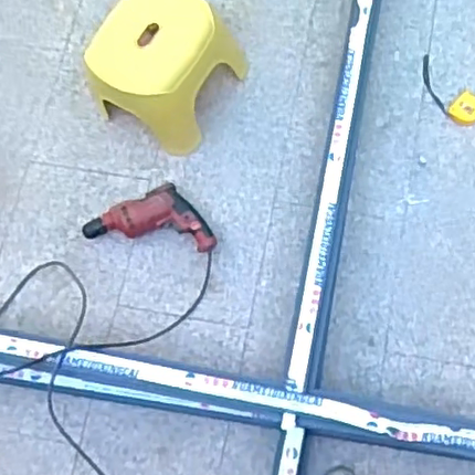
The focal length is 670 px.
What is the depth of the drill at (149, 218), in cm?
149.2
